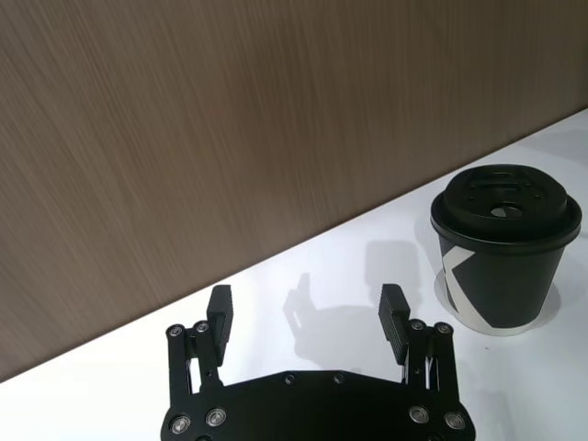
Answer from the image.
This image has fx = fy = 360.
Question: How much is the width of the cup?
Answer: 86 millimeters

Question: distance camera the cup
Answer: 206 millimeters

